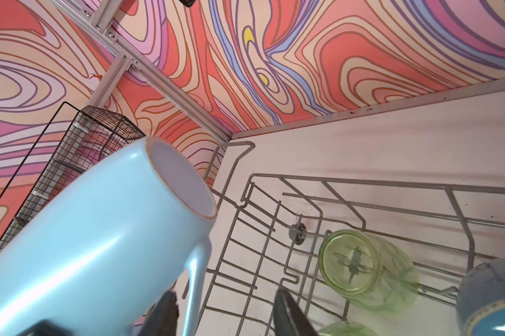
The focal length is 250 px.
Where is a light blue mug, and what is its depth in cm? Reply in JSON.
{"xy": [104, 250], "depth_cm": 10.9}
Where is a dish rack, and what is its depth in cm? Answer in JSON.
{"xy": [101, 130], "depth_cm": 59.8}
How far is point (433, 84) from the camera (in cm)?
42.1
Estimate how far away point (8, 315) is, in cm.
11.3
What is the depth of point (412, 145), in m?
0.401
